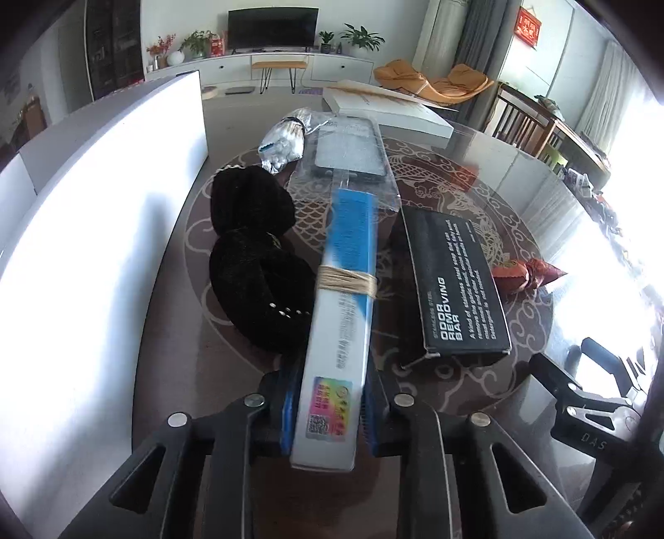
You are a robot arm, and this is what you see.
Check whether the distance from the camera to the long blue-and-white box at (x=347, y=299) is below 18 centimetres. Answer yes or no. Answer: yes
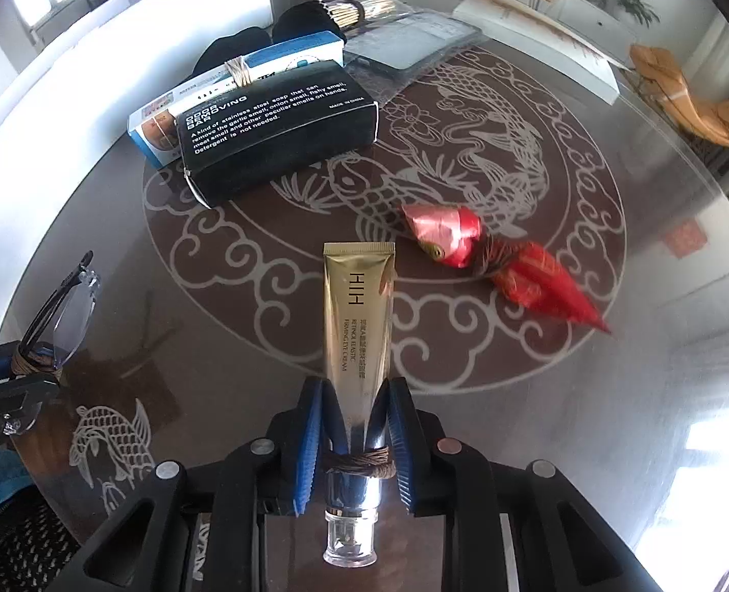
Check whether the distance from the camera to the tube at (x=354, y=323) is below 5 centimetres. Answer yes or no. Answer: no
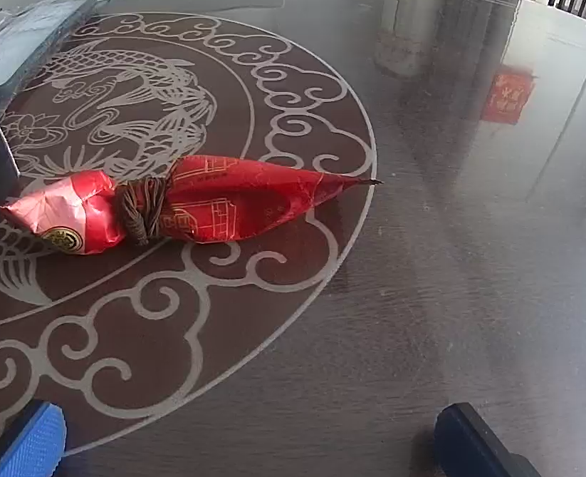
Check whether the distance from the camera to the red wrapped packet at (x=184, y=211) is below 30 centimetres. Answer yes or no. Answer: yes
